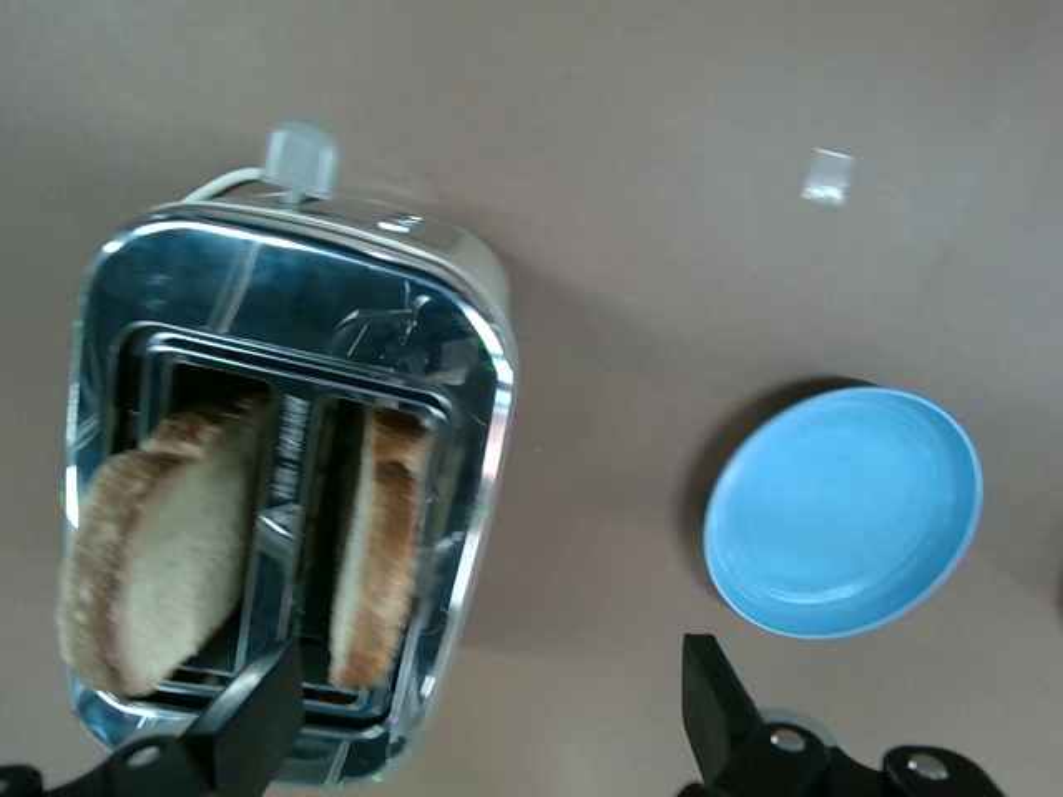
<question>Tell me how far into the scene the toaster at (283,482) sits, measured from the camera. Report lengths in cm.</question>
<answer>24 cm</answer>
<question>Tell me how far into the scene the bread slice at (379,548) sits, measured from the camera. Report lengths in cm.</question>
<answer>22 cm</answer>
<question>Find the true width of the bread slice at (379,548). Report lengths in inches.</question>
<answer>1 in</answer>
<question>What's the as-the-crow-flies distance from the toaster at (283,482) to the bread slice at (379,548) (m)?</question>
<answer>0.05 m</answer>
